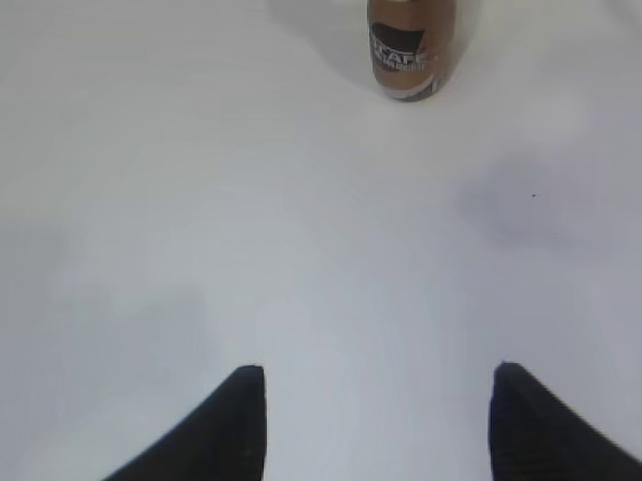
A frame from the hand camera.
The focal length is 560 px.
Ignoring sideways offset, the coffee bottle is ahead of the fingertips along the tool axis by two hundred sixty-eight millimetres.
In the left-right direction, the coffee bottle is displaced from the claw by twenty-two millimetres to the right.
